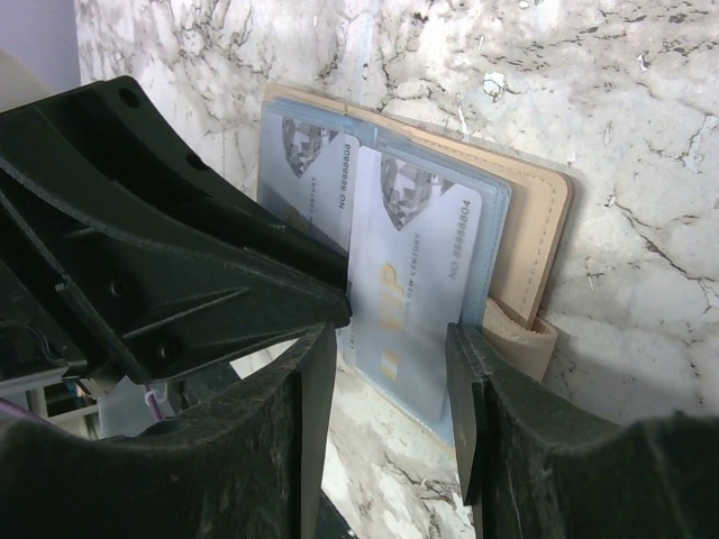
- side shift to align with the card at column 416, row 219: Right by 8mm
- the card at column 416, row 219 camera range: 152mm
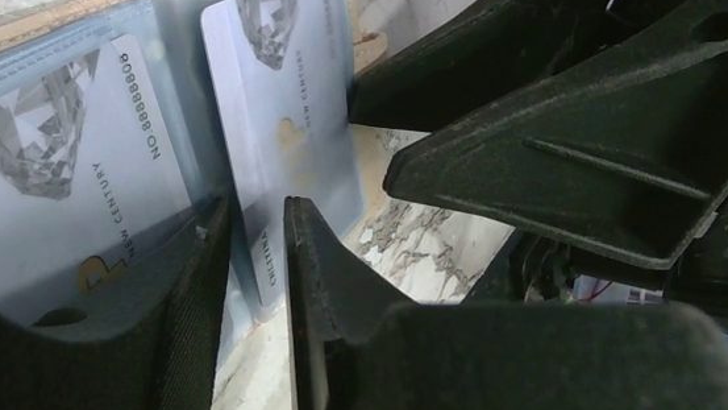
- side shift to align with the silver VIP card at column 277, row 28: Right by 6mm
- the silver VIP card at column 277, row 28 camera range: 148mm
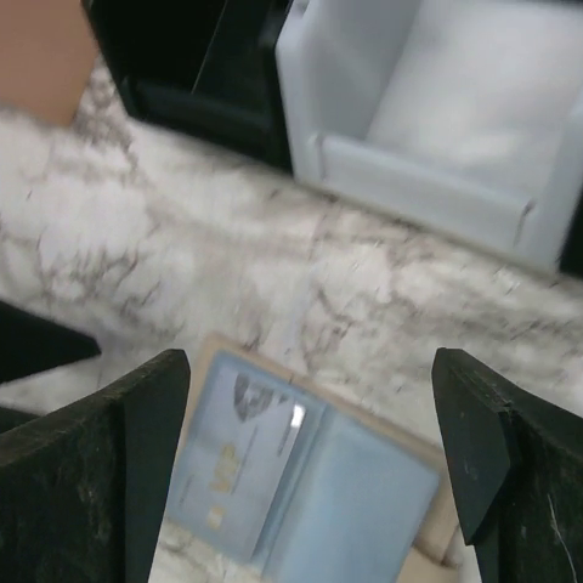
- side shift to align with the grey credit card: Left by 38mm
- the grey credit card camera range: 269mm
